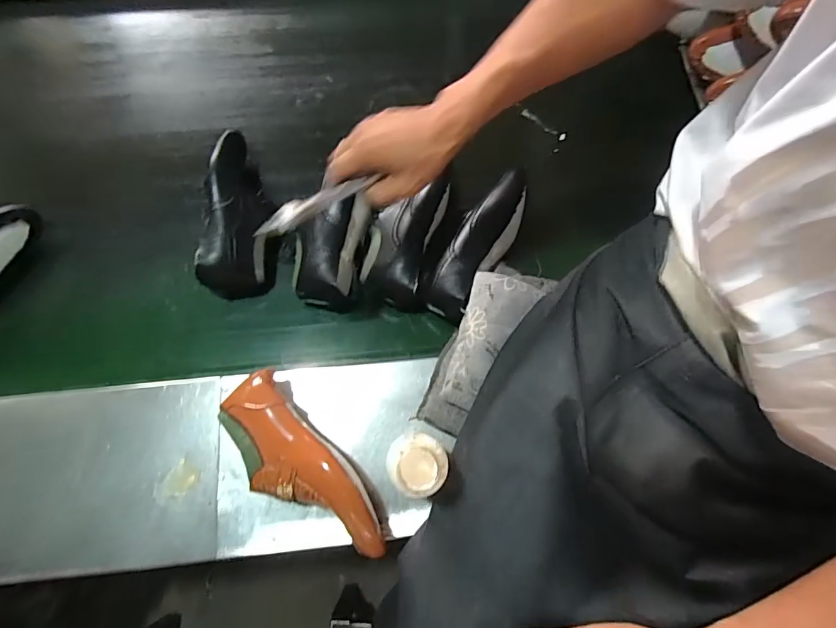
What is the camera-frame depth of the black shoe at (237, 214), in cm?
64.3
